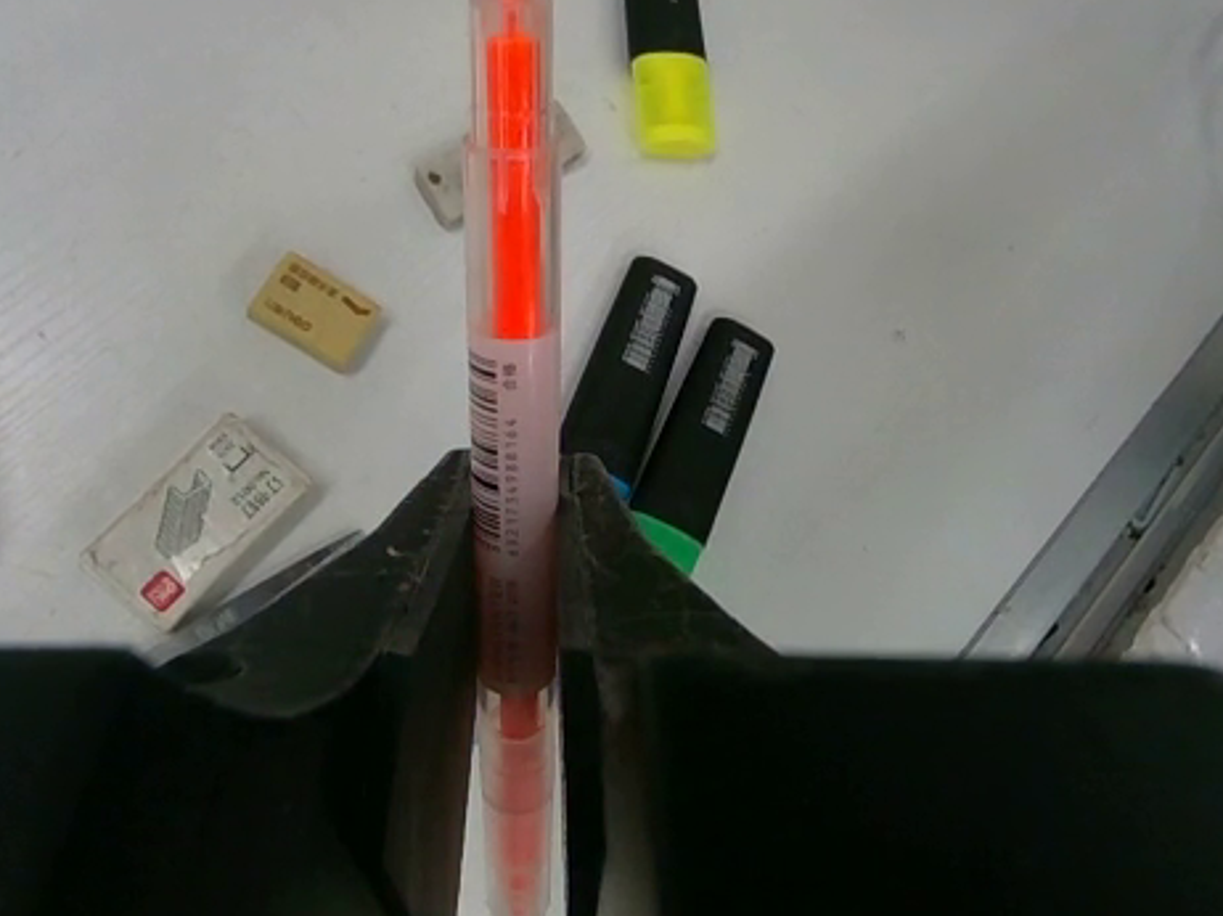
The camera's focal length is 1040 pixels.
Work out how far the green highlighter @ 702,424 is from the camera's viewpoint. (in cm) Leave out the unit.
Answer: 32.6
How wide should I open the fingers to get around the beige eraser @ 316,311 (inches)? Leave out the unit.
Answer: 0.9
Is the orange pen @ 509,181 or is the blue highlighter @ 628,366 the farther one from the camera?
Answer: blue highlighter
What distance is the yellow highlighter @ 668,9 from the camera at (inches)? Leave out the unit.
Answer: 13.9
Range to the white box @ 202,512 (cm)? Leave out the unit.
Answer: 27.5
